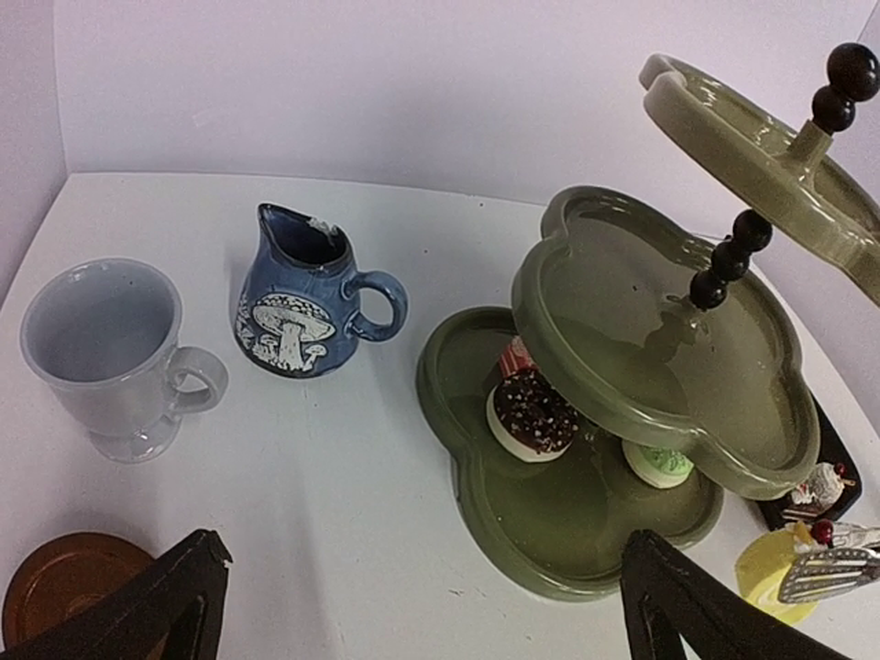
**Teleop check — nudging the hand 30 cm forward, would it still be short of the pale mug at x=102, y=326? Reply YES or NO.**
NO

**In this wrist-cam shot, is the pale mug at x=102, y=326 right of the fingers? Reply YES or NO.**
NO

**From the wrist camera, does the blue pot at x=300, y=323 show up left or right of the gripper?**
For the blue pot at x=300, y=323, it's left.

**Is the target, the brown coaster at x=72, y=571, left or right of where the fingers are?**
The answer is left.

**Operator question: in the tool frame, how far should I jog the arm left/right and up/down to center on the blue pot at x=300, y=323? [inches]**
Go 3.1 in left and 1.4 in down.

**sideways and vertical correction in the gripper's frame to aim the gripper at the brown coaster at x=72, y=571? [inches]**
It's 7.2 in left and 4.0 in down.

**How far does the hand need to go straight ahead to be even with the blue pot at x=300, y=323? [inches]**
7.8 in ahead.

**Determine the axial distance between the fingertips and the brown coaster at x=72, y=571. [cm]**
Roughly 3.6 cm ahead of the tips.

